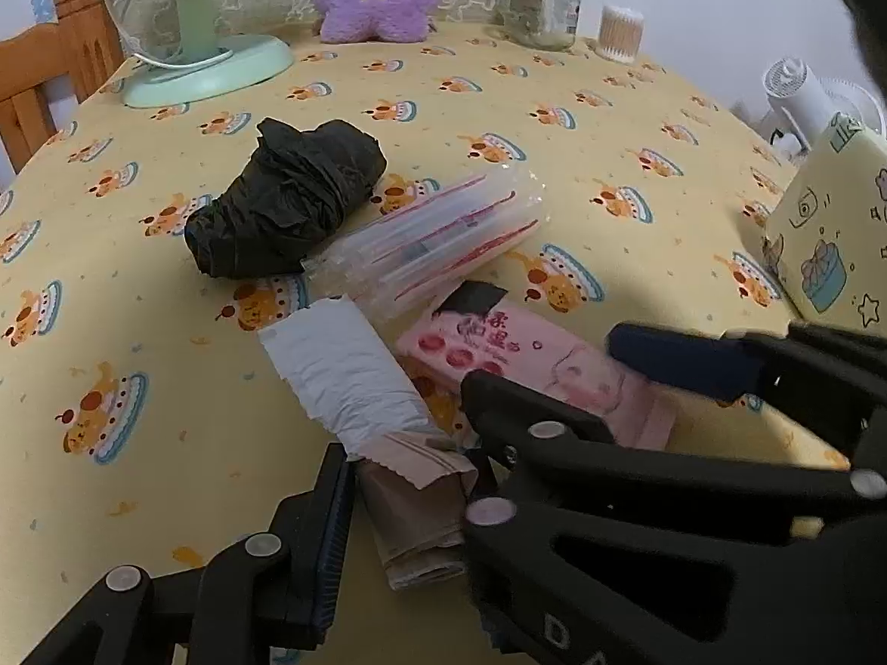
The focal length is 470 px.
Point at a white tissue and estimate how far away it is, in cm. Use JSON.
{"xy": [326, 351], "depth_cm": 12.9}
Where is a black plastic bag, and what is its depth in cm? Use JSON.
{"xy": [301, 184], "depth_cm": 17.1}
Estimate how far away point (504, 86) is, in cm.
33.7
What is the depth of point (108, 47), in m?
0.415
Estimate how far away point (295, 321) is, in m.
0.136
